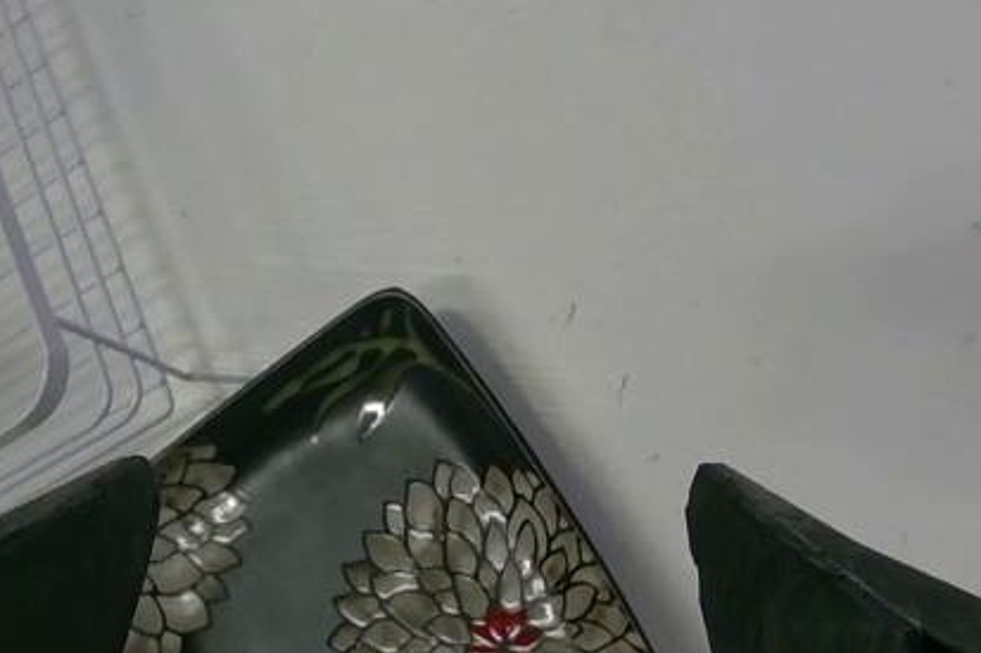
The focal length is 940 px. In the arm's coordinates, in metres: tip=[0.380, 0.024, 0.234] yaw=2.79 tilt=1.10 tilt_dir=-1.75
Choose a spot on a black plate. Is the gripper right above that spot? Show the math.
Black plate: pixel (400, 632)
Spot straight below the gripper: (632, 524)
Offset right in the image ≈ -0.090 m
Offset up in the image ≈ -0.040 m
Image right, in the arm's axes = (cos(yaw), sin(yaw)) = (cos(2.79), sin(2.79)) = (-0.939, 0.344)
Image up, in the arm's axes = (-sin(yaw), cos(yaw)) = (-0.344, -0.939)
Move = offset right × image right + offset up × image up = -0.090 × (-0.939, 0.344) + (-0.040) × (-0.344, -0.939) = (0.098, 0.007) m
Target = tip + move = (0.380, 0.024) + (0.098, 0.007) = (0.478, 0.031) m
Distance to move = √(0.098² + 0.007²) = 0.098 m
Lined up (within 0.02 m)? 0.098 ≥ 0.02, so no
